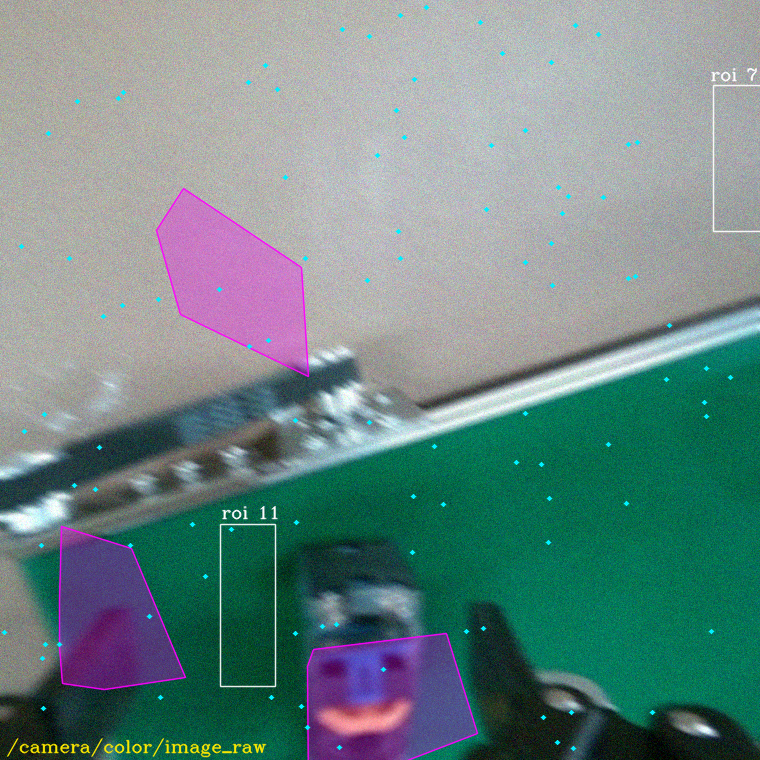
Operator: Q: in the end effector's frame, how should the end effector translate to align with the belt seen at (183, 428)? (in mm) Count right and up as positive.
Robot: -40, 47
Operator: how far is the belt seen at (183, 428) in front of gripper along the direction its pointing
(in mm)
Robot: 34
